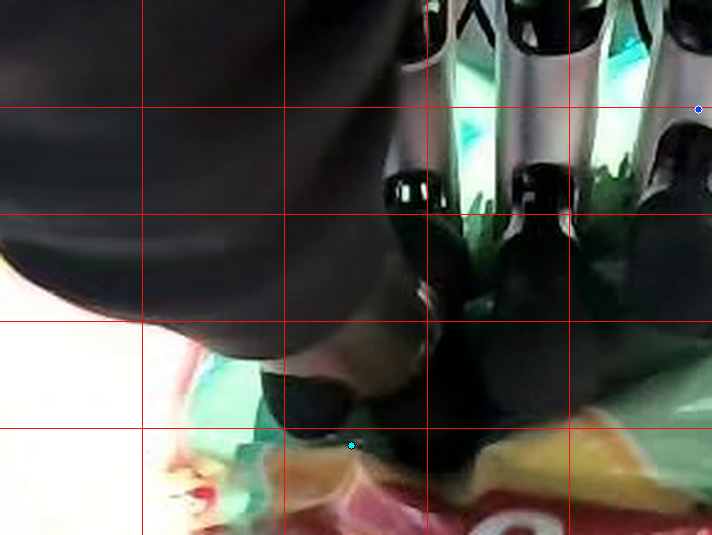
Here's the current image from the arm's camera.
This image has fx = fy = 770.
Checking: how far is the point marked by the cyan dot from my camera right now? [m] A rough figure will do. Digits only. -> 0.11
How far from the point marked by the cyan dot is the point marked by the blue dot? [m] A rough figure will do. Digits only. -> 0.06
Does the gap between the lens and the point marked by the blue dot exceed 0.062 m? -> yes
